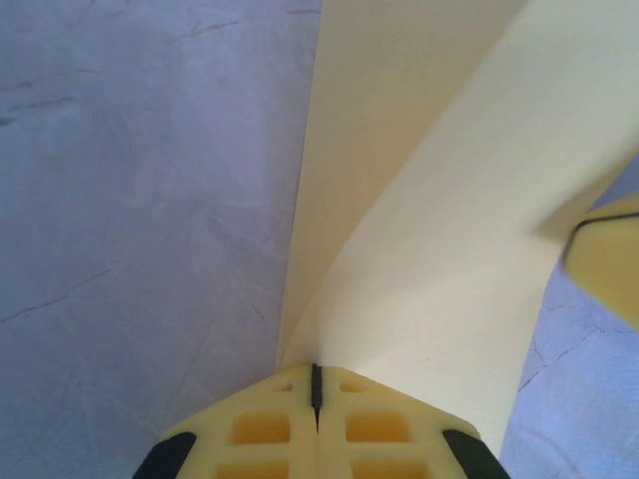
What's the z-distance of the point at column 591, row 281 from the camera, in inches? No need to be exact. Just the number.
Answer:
4
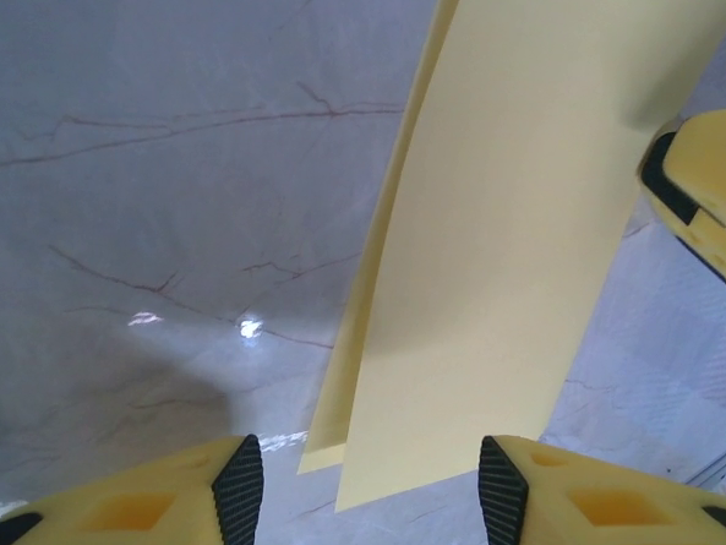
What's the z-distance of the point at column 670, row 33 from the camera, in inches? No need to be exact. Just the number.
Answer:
5
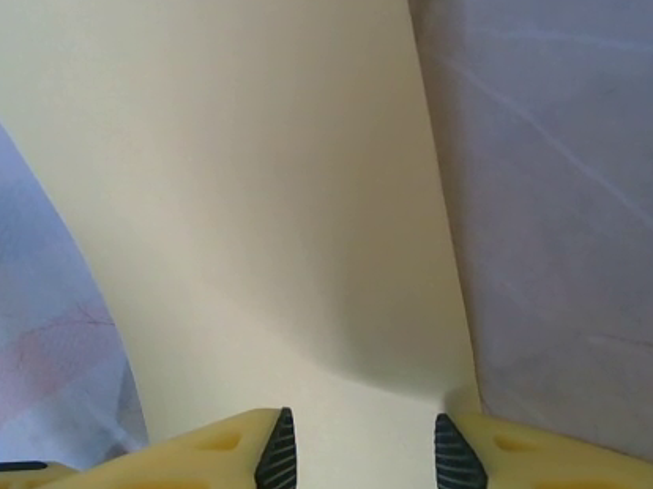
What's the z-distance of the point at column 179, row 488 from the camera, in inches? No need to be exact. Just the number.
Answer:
3
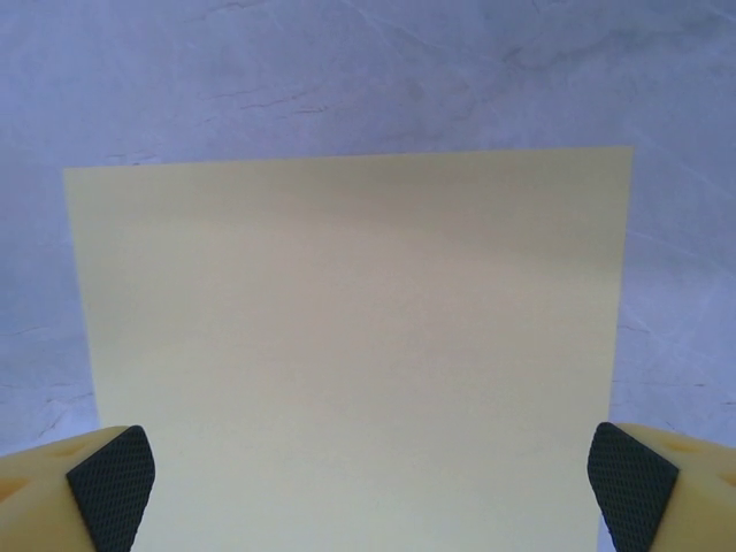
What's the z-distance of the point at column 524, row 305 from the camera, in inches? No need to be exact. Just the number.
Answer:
6
